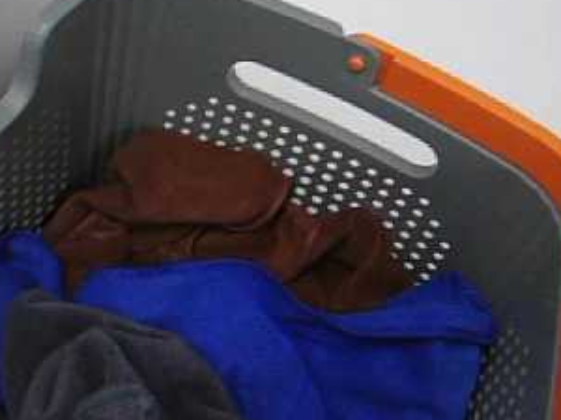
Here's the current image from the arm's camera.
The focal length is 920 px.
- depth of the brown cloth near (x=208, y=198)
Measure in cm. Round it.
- Approximately 49 centimetres
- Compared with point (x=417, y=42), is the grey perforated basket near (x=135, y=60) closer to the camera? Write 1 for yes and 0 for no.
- 1
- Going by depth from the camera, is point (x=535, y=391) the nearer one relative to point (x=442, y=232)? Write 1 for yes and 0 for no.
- 1
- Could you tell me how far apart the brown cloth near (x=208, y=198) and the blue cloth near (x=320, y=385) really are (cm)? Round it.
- Approximately 11 centimetres
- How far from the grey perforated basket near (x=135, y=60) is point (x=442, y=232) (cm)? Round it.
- Approximately 18 centimetres
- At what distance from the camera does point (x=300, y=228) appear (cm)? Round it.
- Approximately 50 centimetres
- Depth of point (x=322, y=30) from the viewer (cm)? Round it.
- Approximately 44 centimetres
